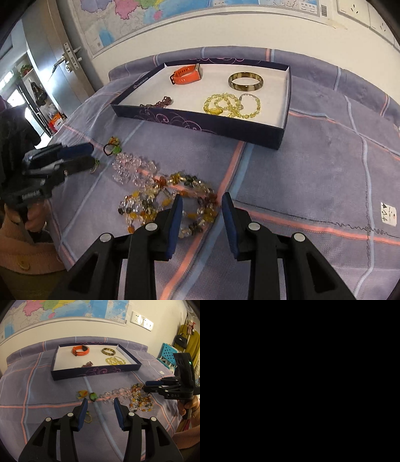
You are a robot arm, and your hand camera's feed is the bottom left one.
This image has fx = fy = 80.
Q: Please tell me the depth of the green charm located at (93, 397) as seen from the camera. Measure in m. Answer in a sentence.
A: Along the camera's viewing axis, the green charm located at (93, 397) is 0.156 m out.
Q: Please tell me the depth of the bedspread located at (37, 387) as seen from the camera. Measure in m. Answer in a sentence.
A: Along the camera's viewing axis, the bedspread located at (37, 387) is 0.146 m out.
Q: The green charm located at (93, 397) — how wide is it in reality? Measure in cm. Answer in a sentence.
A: The estimated width of the green charm located at (93, 397) is 1.7 cm.
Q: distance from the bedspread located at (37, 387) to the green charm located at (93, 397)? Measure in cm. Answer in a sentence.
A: The segment joining the bedspread located at (37, 387) and the green charm located at (93, 397) has a length of 14.6 cm.
